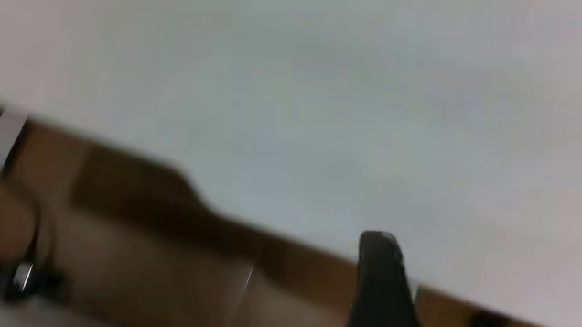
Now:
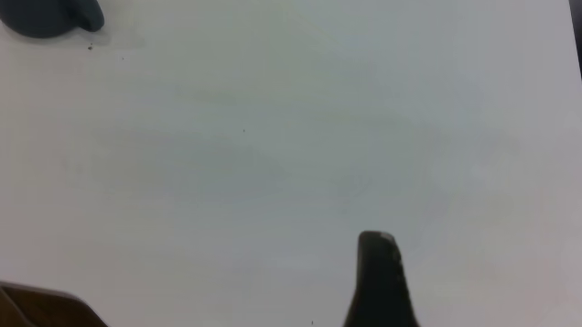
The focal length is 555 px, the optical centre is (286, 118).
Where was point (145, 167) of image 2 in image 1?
[249, 51]
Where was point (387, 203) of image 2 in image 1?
[491, 121]
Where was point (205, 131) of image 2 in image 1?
[310, 21]
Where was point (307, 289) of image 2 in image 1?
[394, 194]
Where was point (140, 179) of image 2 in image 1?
[243, 62]
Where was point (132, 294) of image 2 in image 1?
[228, 171]
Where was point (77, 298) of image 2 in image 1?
[179, 167]
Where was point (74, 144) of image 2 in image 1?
[183, 19]
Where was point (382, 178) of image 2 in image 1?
[491, 93]
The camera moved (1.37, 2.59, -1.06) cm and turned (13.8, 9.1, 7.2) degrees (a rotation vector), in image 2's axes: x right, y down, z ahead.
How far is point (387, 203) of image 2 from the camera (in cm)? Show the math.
In image 1: (491, 121)
Lens distortion: small
Without the rotation = (491, 121) rotated by (-13.8, -9.1, -7.2) degrees = (406, 234)
Shift in y = 234 - 203 = 31 px
Pixels from centre = 234 - 118 = 116 px
Depth = (focal length × move down - pixels from centre × move ahead) / shift = (555 × 2.59 - 116 × (-1.06)) / 31 = (1437.45 - (-122.96)) / 31 = 1560.41 / 31 = 50.3 cm
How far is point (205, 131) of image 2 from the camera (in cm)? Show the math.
In image 1: (310, 21)
Lens distortion: small
Without the rotation = (310, 21) rotated by (-13.8, -9.1, -7.2) degrees = (218, 159)
Shift in y = 159 - 131 = 28 px
Pixels from centre = 159 - 118 = 41 px
Depth = (focal length × move down - pixels from centre × move ahead) / shift = (555 × 2.59 - 41 × (-1.06)) / 28 = (1437.45 - (-43.46)) / 28 = 1480.91 / 28 = 52.9 cm
